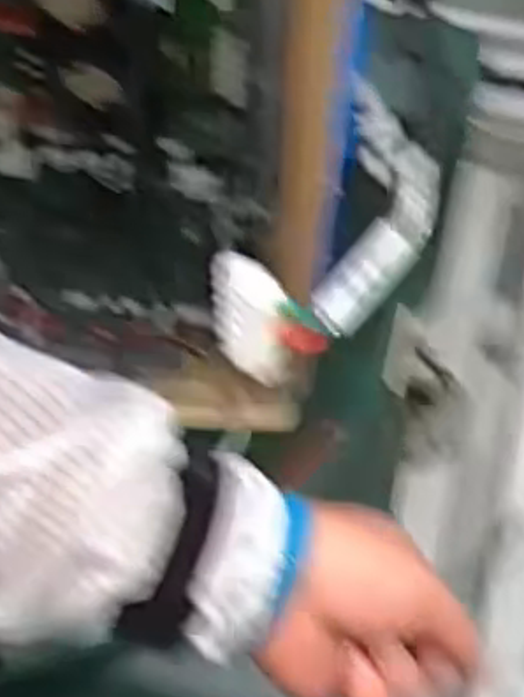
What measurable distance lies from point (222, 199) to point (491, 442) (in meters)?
0.991

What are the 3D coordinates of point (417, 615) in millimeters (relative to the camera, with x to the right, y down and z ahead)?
(68, 116, 490)

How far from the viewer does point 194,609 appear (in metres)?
0.458

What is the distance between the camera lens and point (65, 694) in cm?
74.2

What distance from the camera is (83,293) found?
0.749 meters

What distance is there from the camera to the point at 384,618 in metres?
0.484

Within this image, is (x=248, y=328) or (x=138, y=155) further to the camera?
(x=138, y=155)

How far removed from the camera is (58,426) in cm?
43.1

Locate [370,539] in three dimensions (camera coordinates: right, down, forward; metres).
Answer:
(0.047, 0.082, 0.486)

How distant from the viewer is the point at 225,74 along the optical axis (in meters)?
0.520

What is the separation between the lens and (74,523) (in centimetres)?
42.7

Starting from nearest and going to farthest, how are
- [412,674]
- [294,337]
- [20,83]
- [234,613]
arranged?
[294,337]
[234,613]
[412,674]
[20,83]

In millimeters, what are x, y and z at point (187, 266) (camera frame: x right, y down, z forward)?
(-47, -52, 696)

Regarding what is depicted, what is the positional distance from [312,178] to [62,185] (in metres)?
0.149

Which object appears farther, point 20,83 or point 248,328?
point 20,83

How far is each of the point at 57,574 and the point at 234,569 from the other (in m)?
0.073

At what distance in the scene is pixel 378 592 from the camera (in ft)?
1.566

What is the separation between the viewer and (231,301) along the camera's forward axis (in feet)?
1.342

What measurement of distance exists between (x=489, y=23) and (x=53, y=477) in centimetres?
78.4

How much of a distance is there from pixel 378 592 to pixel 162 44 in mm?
267

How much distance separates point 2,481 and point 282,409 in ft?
1.289

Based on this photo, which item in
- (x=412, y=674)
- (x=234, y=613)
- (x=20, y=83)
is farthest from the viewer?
(x=20, y=83)

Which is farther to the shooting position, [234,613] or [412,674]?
[412,674]
